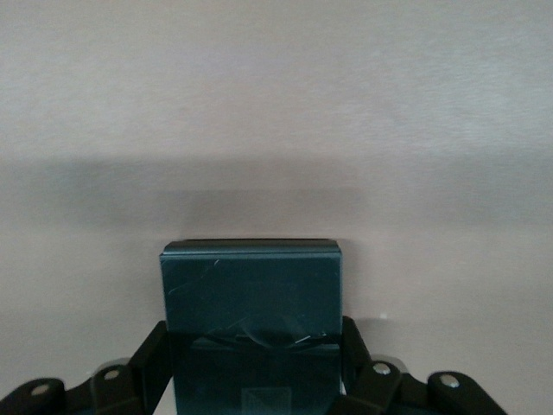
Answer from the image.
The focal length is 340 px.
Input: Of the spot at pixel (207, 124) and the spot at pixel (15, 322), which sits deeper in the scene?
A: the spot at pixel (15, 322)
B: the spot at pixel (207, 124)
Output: A: the spot at pixel (15, 322)
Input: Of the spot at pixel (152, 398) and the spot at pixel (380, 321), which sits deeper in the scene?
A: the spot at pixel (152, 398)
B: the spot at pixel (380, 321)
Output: B: the spot at pixel (380, 321)
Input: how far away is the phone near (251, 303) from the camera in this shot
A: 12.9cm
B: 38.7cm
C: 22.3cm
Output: A: 12.9cm
